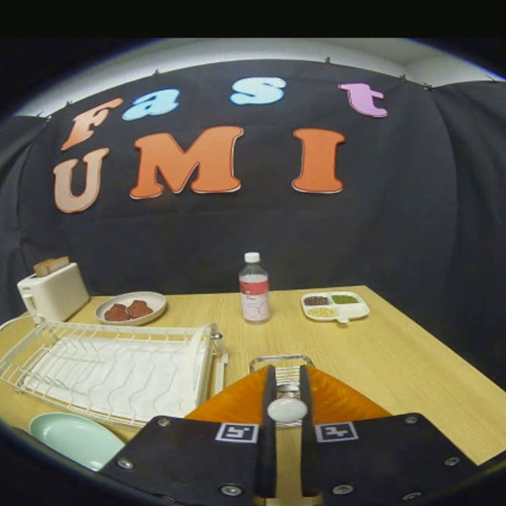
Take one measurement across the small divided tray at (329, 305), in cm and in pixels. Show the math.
Actual span ≈ 17.0 cm
Edges: (301, 305), (368, 308)
Apparent span = √((368 - 301)² + (308 - 305)²) = 67 px
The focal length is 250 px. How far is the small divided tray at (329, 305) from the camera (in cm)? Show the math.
Depth = focal length × actual span / apparent span = 250 × 17.0 / 67 = 63.4 cm
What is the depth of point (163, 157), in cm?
62.8
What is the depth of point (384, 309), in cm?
62.8
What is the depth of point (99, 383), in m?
0.30
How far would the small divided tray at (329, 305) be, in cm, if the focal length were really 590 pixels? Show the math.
Depth = focal length × actual span / apparent span = 590 × 17.0 / 67 = 149.7 cm
